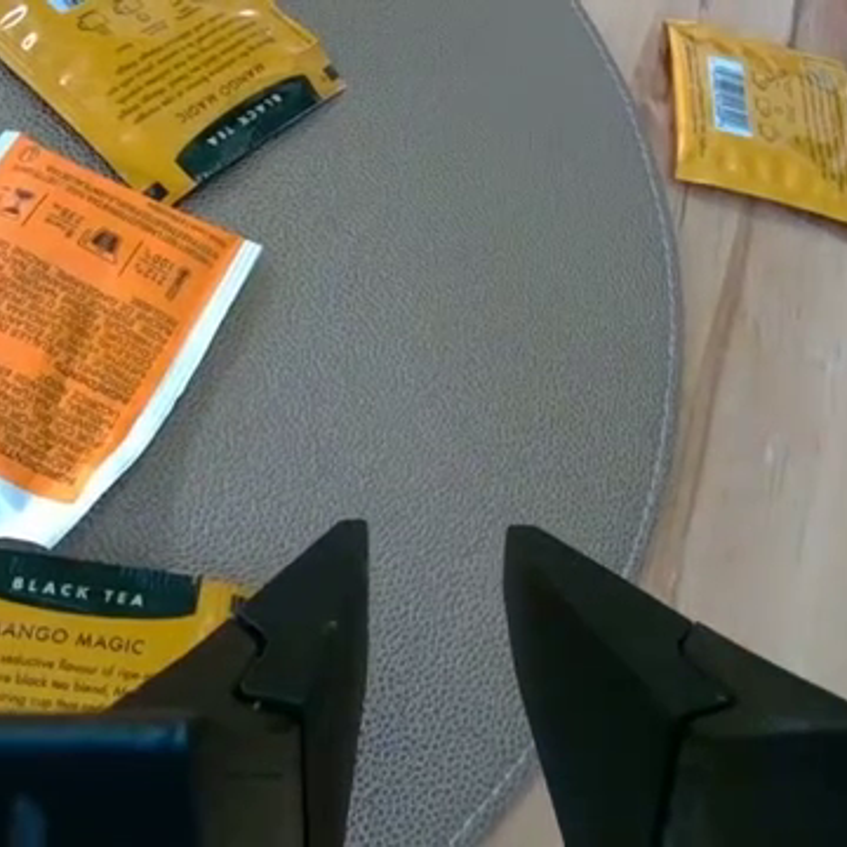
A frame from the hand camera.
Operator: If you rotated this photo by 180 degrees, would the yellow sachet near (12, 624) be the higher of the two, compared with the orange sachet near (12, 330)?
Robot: yes
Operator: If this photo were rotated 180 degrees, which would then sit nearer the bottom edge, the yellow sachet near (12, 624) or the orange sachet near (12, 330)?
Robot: the orange sachet
